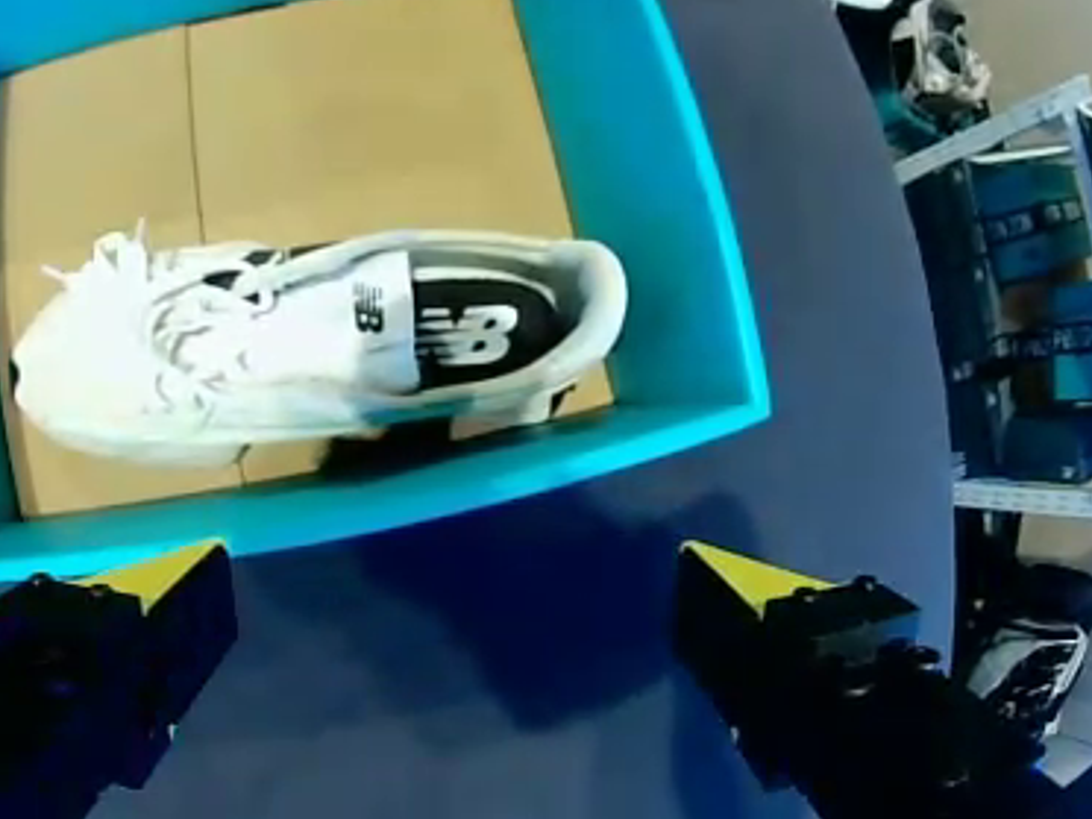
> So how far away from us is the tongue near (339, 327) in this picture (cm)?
22.7
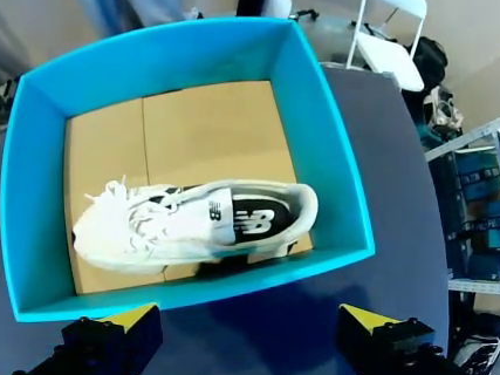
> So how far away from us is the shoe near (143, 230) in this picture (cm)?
23.3
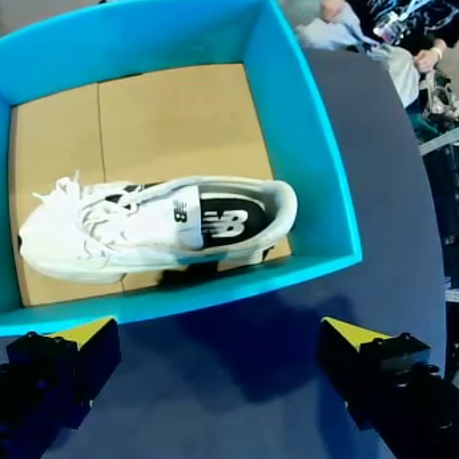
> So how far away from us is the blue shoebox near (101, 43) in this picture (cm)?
26.0
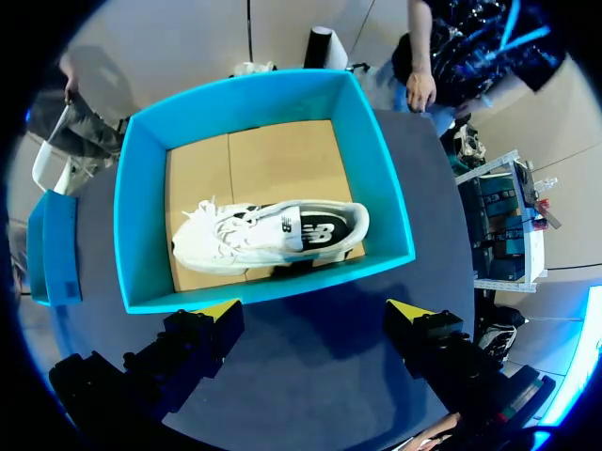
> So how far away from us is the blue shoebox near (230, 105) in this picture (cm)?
26.0
